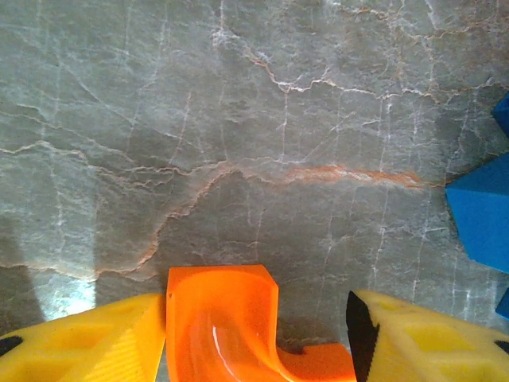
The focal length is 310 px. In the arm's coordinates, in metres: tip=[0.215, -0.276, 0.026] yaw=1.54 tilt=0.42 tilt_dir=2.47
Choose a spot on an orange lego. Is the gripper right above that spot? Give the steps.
Orange lego: pixel (221, 308)
Going straight down, the gripper lands at: (254, 307)
Offset right in the image ≈ -0.009 m
Offset up in the image ≈ 0.001 m
Image right, in the arm's axes = (cos(yaw), sin(yaw)) = (cos(1.54), sin(1.54)) = (0.031, 1.000)
Image up, in the arm's axes = (-sin(yaw), cos(yaw)) = (-1.000, 0.031)
Move = offset right × image right + offset up × image up = -0.009 × (0.031, 1.000) + 0.001 × (-1.000, 0.031) = (-0.001, -0.009) m
Target = tip + move = (0.215, -0.276) + (-0.001, -0.009) = (0.214, -0.285) m
Distance to move = √((-0.001)² + (-0.009)²) = 0.009 m
Lined up (within 0.02 m)? 0.009 < 0.02, so yes
